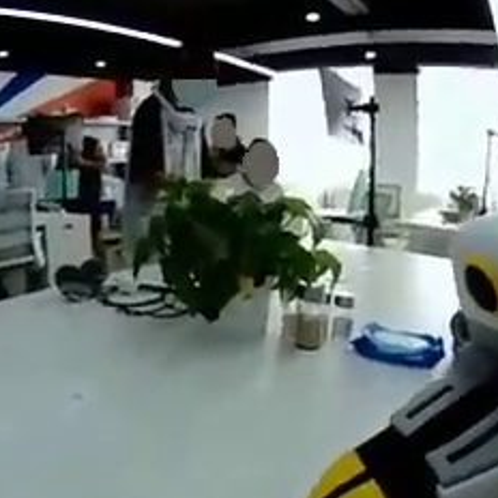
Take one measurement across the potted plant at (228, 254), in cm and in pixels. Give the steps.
Real size ≈ 39.1 cm
Edges: (140, 239), (338, 274)
Size in the image = √((338 - 140)² + (274 - 239)²) = 201 px
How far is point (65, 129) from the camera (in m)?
3.931
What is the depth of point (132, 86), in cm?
621.4
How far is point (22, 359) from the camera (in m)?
0.799
